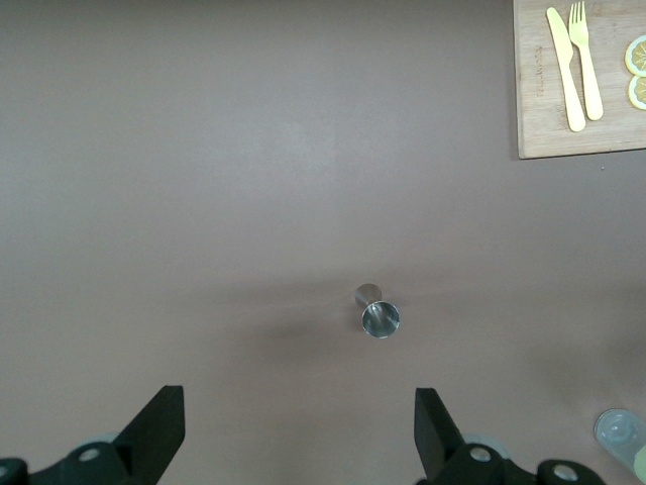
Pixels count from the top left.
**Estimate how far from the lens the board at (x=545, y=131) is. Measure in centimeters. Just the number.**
55.7

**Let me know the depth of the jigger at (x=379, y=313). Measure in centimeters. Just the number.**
49.8

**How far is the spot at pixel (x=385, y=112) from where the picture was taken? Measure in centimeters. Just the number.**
56.6

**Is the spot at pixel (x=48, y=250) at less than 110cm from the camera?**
Yep.

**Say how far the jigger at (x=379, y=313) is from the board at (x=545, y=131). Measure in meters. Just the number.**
0.357

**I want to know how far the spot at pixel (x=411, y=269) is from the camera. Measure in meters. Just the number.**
0.596

